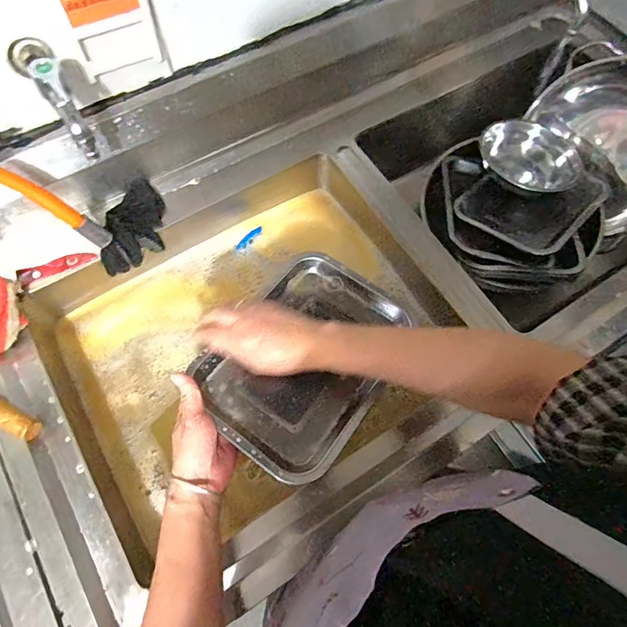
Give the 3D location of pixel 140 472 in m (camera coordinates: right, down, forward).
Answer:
(-0.237, 0.217, 0.596)

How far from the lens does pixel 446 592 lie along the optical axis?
0.786 ft

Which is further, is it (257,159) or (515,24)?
(515,24)

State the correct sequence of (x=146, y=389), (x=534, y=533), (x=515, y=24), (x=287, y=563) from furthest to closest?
(x=515, y=24) > (x=146, y=389) > (x=287, y=563) > (x=534, y=533)

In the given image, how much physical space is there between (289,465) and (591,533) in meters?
0.298

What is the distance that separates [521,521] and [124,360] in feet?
1.900

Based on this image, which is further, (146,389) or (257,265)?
(257,265)

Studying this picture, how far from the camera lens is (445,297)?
62.4cm

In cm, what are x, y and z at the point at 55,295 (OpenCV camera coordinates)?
(-40.5, -2.9, 68.5)

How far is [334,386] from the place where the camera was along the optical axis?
51.4 centimetres

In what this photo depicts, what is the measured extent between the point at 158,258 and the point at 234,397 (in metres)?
0.341

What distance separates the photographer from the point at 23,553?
18.55 inches

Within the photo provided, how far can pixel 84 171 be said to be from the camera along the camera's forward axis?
606 mm

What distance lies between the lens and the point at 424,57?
3.045ft

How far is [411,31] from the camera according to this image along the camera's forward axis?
881mm

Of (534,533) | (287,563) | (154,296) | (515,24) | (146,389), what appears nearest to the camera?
(534,533)

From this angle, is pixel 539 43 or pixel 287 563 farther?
pixel 539 43

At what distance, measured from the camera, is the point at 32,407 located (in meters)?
0.536

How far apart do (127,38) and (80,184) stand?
0.201 meters

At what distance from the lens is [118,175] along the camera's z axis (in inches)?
24.90

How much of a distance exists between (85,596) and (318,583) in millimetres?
300

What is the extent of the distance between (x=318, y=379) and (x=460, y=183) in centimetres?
58.0

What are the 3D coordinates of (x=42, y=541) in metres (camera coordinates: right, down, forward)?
(-0.296, 0.249, 0.477)
